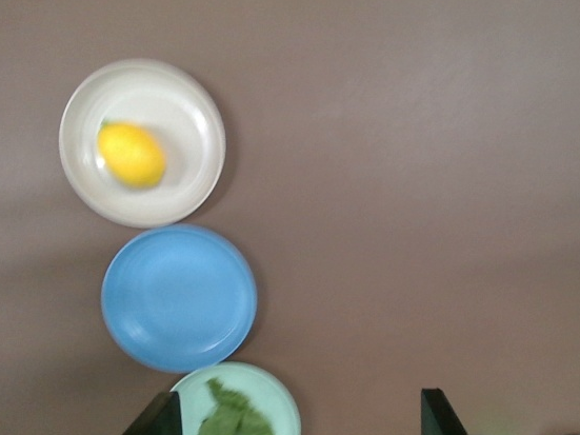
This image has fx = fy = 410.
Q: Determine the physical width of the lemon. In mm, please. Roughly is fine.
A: about 74 millimetres
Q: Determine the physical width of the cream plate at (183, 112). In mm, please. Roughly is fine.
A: about 200 millimetres
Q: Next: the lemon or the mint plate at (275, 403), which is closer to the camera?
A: the lemon
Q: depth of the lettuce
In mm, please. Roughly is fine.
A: about 574 millimetres
